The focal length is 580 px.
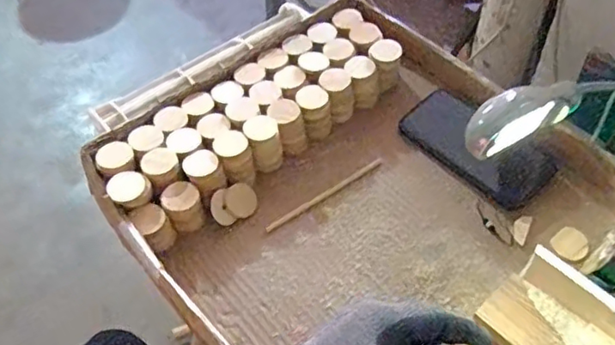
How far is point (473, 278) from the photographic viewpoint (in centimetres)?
54.5

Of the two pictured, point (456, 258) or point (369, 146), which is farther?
point (369, 146)

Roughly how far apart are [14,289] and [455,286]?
3.510 feet

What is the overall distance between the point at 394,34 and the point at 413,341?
0.406 meters

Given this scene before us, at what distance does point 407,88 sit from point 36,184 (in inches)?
41.42

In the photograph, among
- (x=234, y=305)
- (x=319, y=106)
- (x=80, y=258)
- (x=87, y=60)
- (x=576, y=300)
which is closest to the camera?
(x=576, y=300)

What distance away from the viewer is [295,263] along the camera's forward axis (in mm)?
558

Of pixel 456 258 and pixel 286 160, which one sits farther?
pixel 286 160

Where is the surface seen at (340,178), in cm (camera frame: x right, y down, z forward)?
(3.5, 0.7, 61.7)

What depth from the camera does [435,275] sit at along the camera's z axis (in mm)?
550

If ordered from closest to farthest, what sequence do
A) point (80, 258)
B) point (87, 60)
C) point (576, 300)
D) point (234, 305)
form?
point (576, 300), point (234, 305), point (80, 258), point (87, 60)

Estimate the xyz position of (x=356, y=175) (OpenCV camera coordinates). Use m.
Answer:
(0.052, 0.003, 0.621)

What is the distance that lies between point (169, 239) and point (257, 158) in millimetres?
119

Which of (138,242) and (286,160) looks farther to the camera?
(286,160)

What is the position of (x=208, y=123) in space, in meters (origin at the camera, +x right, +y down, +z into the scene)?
(-0.107, -0.053, 0.625)

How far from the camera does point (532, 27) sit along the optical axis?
975 millimetres

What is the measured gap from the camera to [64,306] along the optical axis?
1283 mm

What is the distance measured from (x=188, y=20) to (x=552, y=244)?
1.447 metres

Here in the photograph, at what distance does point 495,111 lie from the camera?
0.411 metres

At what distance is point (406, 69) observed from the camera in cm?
66.7

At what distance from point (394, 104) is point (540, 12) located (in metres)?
0.442

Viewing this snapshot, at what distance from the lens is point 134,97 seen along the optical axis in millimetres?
758

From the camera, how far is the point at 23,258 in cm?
128.0
